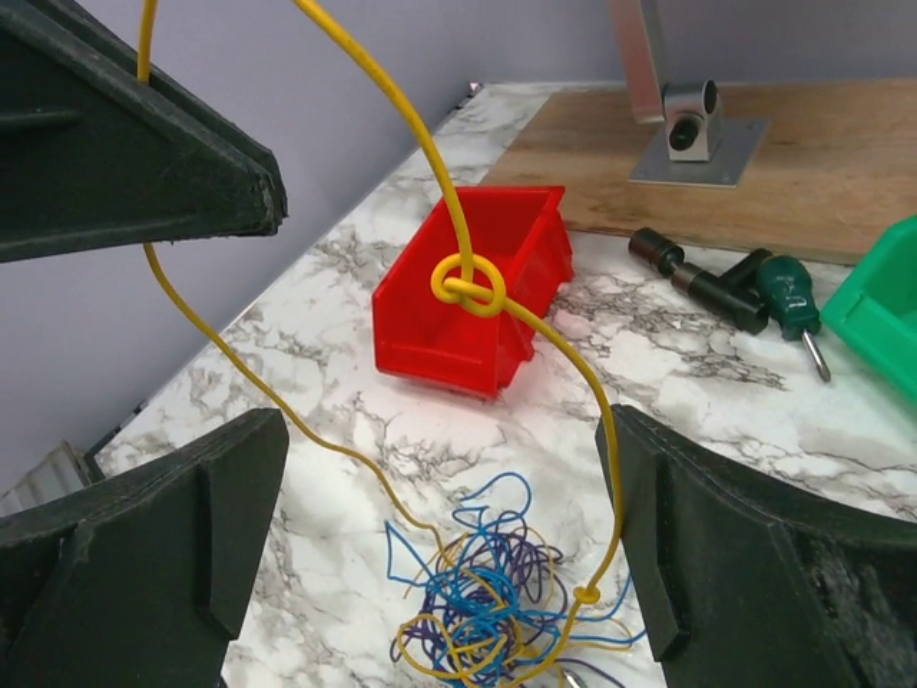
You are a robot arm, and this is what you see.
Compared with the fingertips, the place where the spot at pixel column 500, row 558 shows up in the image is lower.
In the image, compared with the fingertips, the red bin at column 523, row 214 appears higher.
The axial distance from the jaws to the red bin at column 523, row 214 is 33 centimetres.
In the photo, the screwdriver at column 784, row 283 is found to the right of the gripper.
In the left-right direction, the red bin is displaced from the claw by 6 centimetres to the right.
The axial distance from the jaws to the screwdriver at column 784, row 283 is 20 centimetres.
